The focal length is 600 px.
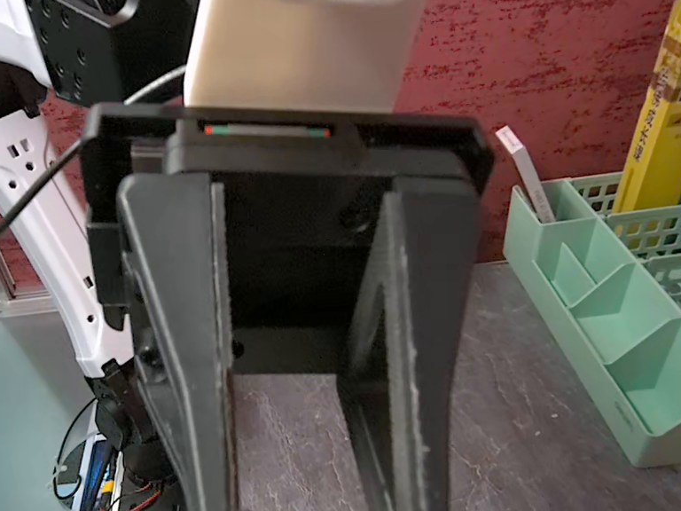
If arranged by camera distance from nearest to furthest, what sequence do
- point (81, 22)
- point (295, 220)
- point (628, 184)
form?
point (295, 220) → point (81, 22) → point (628, 184)

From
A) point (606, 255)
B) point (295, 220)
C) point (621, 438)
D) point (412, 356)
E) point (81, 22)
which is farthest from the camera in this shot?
point (606, 255)

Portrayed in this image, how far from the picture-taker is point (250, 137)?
0.138m

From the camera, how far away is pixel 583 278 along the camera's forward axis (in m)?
0.688

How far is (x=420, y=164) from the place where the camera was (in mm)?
143

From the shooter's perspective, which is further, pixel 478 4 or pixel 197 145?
pixel 478 4

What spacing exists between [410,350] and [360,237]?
3.8 centimetres

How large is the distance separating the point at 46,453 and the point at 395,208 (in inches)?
22.50

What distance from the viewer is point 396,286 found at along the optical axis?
12.5 cm

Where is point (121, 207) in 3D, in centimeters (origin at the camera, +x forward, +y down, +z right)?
(11.9, -0.9, -4.5)

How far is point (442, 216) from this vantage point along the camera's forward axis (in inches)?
5.28

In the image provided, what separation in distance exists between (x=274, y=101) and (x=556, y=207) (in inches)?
27.22

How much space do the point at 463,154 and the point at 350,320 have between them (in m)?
0.049

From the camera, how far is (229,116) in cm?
14.0

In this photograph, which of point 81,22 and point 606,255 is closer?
point 81,22

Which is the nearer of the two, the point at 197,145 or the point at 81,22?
the point at 197,145

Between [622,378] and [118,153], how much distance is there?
0.588 meters

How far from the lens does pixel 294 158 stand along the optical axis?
136mm

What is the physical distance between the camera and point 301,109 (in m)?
0.149

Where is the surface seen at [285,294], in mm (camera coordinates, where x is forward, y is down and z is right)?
(162, 10, -16)

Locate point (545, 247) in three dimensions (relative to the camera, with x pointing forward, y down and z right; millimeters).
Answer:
(726, -3, 225)

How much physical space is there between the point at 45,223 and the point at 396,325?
37.0cm

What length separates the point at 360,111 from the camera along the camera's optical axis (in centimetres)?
15.2
